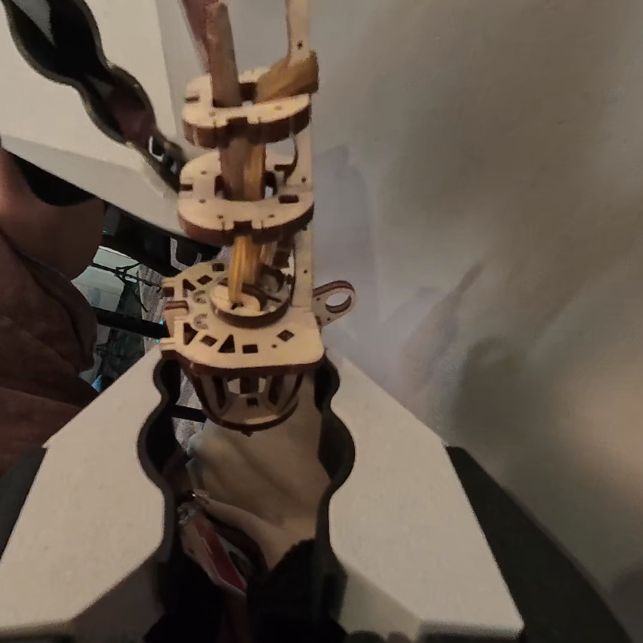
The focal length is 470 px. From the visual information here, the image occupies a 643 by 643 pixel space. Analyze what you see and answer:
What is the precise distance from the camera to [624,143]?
13.2 centimetres

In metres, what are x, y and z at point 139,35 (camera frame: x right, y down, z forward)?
(-0.046, -0.066, 0.119)

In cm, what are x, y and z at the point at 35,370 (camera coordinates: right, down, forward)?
(-21.0, 3.8, 30.8)

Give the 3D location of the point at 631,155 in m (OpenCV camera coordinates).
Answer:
(0.069, -0.035, 0.129)

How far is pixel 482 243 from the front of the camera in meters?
0.158

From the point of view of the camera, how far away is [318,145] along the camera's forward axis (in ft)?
0.923

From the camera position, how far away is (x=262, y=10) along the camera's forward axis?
0.462 m

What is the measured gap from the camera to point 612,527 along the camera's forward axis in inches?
3.99

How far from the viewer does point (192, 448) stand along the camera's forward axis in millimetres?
393

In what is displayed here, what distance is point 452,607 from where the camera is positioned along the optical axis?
0.203 ft

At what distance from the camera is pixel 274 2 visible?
435 mm

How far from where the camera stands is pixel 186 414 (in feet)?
1.549
